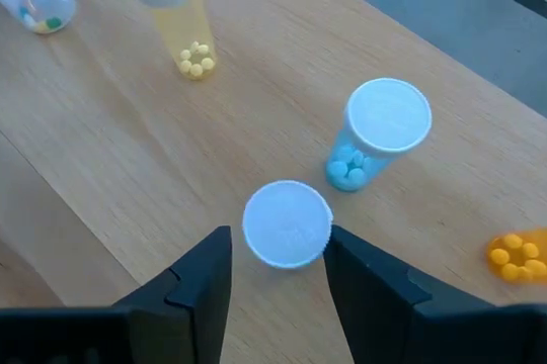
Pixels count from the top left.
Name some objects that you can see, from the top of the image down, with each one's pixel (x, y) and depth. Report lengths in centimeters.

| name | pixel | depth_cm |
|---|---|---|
| yellow pill bottle | [183, 26] | 14.4 |
| clear pill bottle | [385, 118] | 10.3 |

